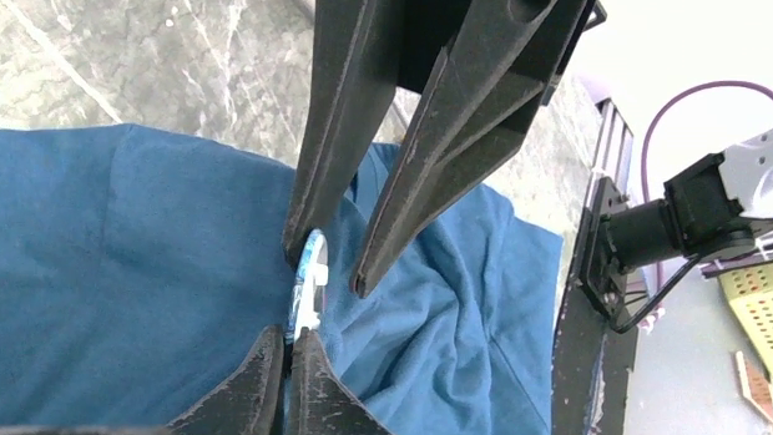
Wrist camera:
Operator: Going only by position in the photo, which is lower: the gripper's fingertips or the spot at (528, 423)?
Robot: The spot at (528, 423).
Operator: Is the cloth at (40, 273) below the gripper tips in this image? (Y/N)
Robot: N.
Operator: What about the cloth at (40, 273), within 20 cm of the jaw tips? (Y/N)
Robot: Y.
